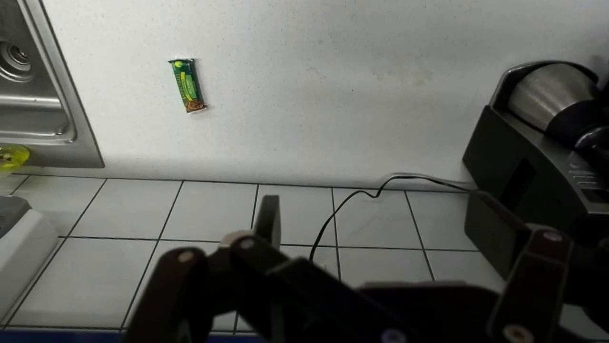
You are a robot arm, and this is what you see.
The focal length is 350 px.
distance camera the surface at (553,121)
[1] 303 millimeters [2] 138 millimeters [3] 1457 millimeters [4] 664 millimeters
4
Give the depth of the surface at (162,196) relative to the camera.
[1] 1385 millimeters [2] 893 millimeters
2
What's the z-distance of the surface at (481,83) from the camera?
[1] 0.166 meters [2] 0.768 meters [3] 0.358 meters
2
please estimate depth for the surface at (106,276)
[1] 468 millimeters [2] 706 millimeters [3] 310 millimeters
2
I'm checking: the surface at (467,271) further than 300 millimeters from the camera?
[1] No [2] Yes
2
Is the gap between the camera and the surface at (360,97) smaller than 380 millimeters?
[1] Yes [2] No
2
